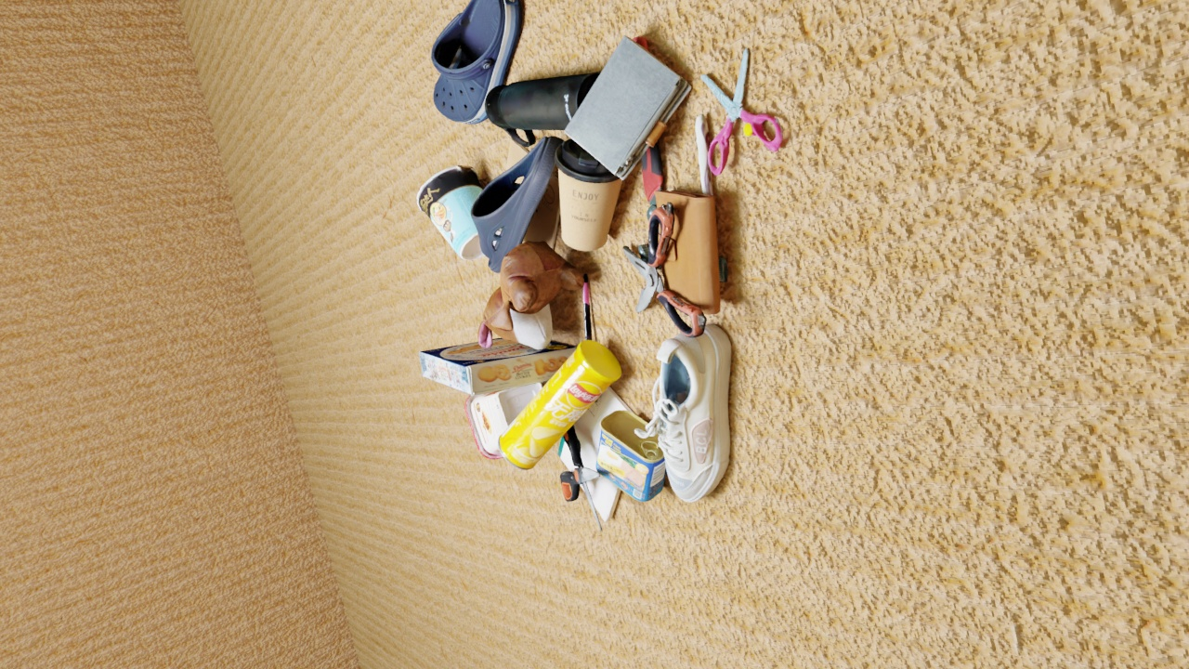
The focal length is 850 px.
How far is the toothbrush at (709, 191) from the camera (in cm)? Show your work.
Edge pixels: (697, 116), (723, 283)
True span across the view: about 18.6 cm
Apparent span = sqrt((723 - 697)^2 + (283 - 116)^2) = 169 px
Distance = focal length * true span / apparent span = 850 * 18.6 / 169 = 93.6 cm
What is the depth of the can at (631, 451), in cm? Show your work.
Edge pixels: (633, 413), (634, 498)
True span across the view: about 11.4 cm
Apparent span = sqrt((634 - 633)^2 + (498 - 413)^2) = 85 px
Distance = focal length * true span / apparent span = 850 * 11.4 / 85 = 114.0 cm
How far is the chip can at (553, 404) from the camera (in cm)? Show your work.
Edge pixels: (610, 351), (505, 459)
True span across the view: about 21.2 cm
Apparent span = sqrt((610 - 505)^2 + (459 - 351)^2) = 151 px
Distance = focal length * true span / apparent span = 850 * 21.2 / 151 = 119.3 cm
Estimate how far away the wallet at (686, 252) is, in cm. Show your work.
Edge pixels: (695, 194), (704, 313)
True span across the view: about 13.5 cm
Apparent span = sqrt((704 - 695)^2 + (313 - 194)^2) = 119 px
Distance = focal length * true span / apparent span = 850 * 13.5 / 119 = 96.4 cm
